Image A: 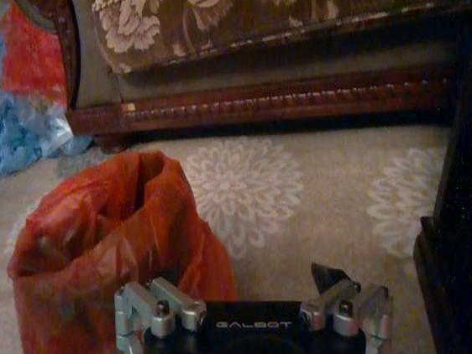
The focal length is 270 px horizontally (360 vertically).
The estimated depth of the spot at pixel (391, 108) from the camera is 74.4 cm.
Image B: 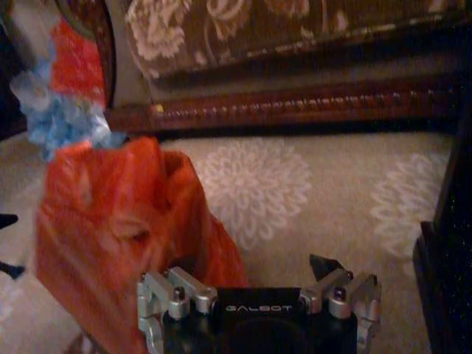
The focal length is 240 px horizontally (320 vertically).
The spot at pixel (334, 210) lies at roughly 62.9 cm from the camera.
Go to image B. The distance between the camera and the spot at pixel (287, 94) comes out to 77.5 cm.
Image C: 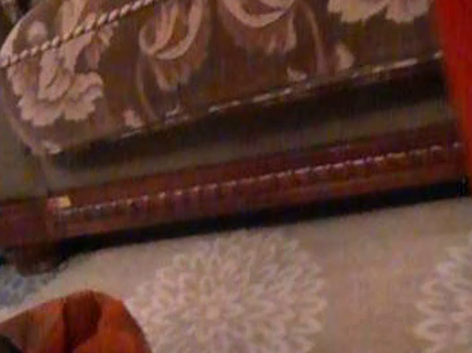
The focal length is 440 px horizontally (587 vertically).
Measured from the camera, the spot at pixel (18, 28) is 90.2 cm away.
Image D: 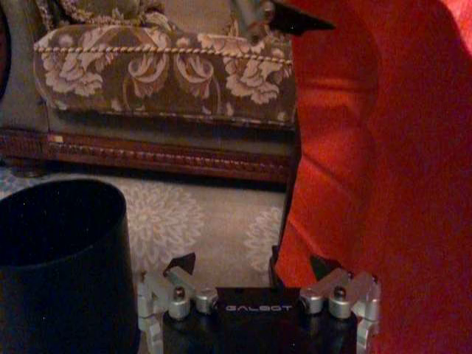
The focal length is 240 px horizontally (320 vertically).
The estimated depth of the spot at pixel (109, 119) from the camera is 92.3 cm.
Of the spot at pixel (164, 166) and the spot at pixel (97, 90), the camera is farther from the spot at pixel (164, 166).
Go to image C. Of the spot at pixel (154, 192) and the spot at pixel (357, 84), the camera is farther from the spot at pixel (154, 192).
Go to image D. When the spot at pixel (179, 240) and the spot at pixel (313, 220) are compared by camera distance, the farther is the spot at pixel (179, 240).
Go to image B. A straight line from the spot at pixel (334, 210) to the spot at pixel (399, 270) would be 18.1 cm long.
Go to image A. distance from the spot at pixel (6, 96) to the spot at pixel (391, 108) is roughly 143.1 cm
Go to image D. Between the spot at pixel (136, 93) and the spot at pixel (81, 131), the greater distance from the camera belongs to the spot at pixel (81, 131).
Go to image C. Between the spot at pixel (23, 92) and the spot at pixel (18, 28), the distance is 9.2 cm.
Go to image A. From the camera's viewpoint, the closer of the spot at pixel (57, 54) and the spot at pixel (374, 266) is the spot at pixel (374, 266).
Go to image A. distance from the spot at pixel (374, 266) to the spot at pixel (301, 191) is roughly 23.8 cm
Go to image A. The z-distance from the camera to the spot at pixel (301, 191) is 73.1 cm.
